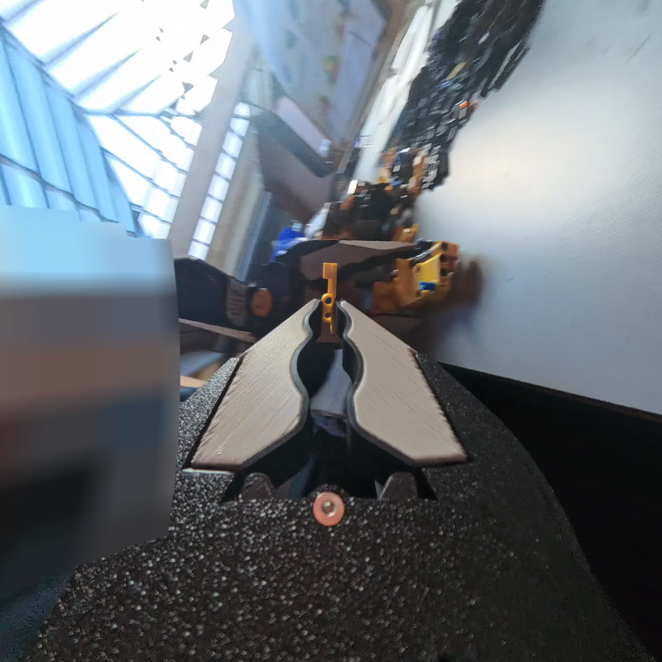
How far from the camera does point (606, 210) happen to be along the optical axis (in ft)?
0.31

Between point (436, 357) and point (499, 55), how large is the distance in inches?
8.65

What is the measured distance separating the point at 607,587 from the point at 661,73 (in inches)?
6.13

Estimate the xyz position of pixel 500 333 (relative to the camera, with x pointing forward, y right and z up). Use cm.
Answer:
(12.4, 7.6, -0.1)

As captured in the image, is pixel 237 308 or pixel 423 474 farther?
pixel 237 308

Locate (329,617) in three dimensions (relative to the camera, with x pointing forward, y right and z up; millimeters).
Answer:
(40, 0, -41)

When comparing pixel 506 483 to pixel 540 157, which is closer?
pixel 506 483

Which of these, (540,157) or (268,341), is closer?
(268,341)

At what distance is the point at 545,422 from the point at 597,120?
119mm

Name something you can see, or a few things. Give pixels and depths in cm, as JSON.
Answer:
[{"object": "assembly", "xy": [422, 279], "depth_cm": 17.2}]

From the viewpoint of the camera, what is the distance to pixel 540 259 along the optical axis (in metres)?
0.12

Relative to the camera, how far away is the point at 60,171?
478.6 cm

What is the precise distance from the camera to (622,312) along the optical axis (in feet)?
0.27

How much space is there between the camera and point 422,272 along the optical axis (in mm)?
172

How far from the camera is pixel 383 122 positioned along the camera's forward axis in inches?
25.07

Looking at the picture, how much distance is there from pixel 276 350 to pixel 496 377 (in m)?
0.10

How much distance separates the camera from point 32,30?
14.089 ft

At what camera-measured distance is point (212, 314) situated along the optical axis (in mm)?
219
